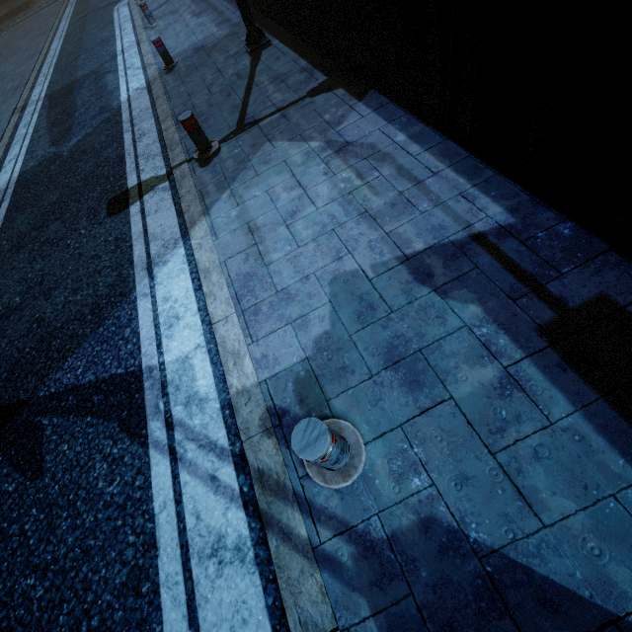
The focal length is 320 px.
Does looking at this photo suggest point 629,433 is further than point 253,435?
No

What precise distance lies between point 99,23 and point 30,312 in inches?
692

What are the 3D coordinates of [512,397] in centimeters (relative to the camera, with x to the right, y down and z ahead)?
(133, 55, 215)

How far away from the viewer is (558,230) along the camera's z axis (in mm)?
2664

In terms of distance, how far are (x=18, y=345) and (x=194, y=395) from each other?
9.67 ft

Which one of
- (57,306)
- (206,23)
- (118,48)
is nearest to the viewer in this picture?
(57,306)

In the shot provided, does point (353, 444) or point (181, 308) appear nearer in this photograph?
point (353, 444)

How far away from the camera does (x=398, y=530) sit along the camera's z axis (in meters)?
1.96

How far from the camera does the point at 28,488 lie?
115 inches

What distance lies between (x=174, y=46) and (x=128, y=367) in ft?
32.8

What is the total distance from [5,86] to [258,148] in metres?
16.0

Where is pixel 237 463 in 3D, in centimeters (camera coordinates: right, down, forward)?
(-62, 117, 249)

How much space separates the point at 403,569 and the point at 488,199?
3079mm

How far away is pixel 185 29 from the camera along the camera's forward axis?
31.0 ft

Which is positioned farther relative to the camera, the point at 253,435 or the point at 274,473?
the point at 253,435

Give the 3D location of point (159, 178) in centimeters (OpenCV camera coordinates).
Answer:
(-259, -228, 523)

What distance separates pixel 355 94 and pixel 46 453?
5878mm

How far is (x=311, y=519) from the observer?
83.8 inches

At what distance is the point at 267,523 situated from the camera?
2176 millimetres

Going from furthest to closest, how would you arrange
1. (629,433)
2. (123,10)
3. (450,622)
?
1. (123,10)
2. (629,433)
3. (450,622)

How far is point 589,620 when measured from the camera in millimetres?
1566

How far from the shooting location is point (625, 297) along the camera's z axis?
2254 mm

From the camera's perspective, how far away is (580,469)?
1.86 m
